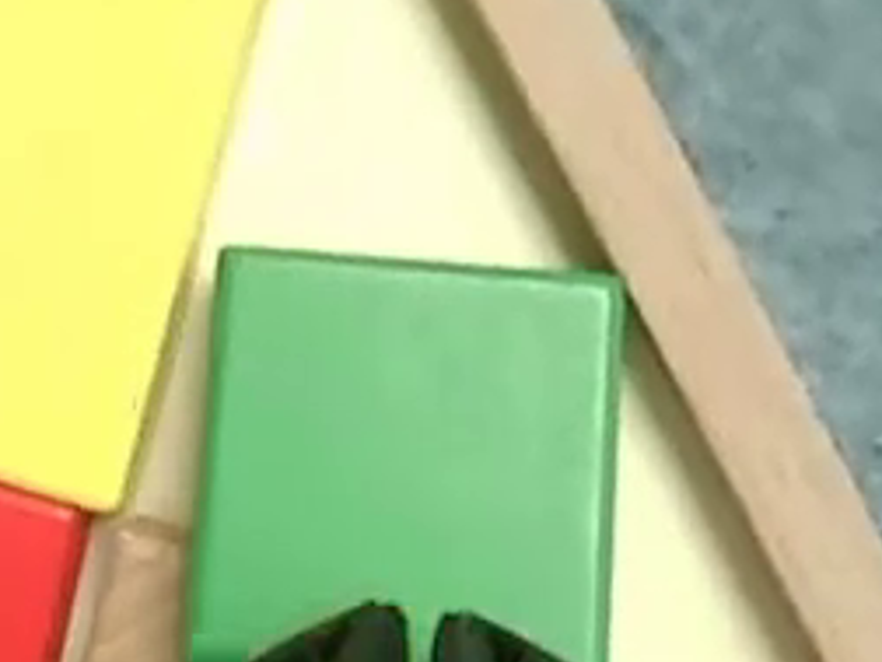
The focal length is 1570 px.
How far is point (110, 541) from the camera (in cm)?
14.2
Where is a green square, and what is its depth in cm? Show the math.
Position in the image: (414, 422)
Edge pixels: (203, 458), (612, 484)
Span in the image = sqrt((612 - 203)^2 + (484 - 458)^2) = 410 px
Real span: about 3.5 cm
Distance from the camera = focal length * real span / span in the image = 1570 * 3.5 / 410 = 13.4 cm
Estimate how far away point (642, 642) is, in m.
0.147
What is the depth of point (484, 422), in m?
0.134
